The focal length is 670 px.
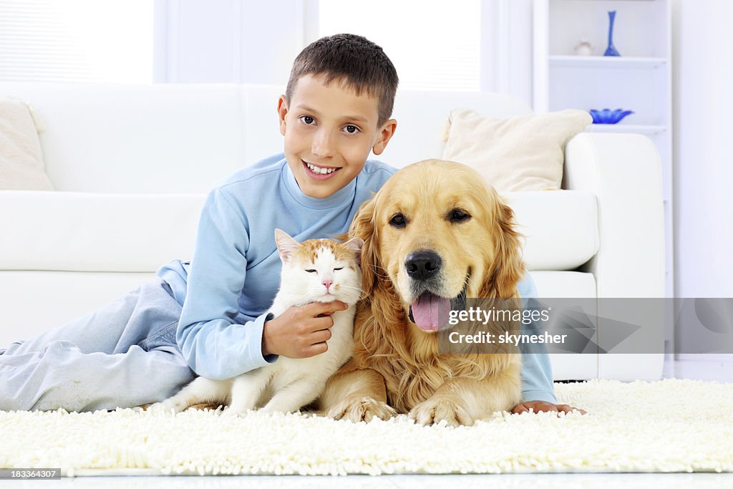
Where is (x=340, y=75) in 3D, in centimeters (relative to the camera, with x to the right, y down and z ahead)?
(-5, -34, 135)

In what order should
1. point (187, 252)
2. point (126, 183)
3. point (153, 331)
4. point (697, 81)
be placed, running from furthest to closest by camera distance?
point (697, 81) → point (126, 183) → point (187, 252) → point (153, 331)

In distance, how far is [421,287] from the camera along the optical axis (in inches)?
46.2

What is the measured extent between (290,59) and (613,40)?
237 cm

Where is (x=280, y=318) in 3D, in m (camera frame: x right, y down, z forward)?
(-0.16, 0.14, 1.23)

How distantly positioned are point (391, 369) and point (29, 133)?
2.14 meters

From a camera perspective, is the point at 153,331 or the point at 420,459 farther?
the point at 153,331

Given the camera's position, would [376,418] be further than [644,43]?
No

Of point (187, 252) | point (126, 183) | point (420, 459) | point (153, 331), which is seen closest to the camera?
point (420, 459)

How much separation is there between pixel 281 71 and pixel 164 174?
1.85 meters

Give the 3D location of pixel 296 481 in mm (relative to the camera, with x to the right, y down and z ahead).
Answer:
(-84, 284, 796)

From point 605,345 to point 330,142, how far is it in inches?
49.7

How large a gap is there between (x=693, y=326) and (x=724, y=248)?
0.71 meters

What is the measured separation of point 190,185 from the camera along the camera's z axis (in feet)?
9.48

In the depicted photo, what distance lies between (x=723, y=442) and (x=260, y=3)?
4.19m

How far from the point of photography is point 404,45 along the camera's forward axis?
485 cm

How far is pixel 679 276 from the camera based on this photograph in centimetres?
444

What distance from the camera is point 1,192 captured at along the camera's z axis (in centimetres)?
208

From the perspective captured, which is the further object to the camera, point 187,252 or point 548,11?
point 548,11

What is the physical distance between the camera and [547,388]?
1.41m

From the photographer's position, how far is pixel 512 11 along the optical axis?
481 centimetres

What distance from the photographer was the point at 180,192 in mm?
2887

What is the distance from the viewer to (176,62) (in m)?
4.43
